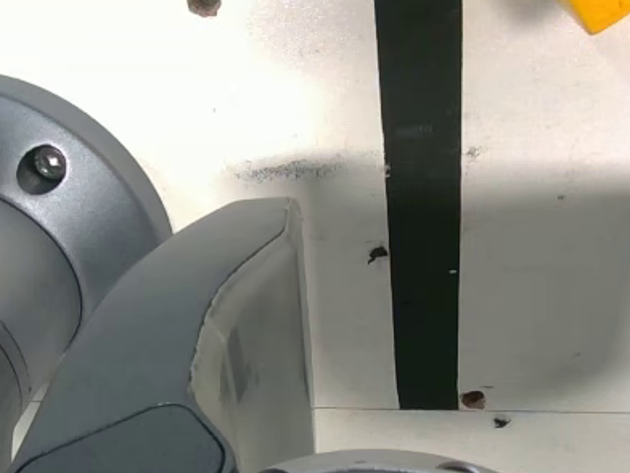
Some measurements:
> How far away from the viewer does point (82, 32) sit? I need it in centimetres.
16.0 cm
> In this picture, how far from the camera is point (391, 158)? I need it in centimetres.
17.0 cm
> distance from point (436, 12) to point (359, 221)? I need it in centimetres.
5.9 cm
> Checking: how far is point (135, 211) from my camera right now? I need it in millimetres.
176 mm
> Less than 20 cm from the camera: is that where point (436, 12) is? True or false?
true
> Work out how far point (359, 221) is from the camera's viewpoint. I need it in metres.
0.181 m
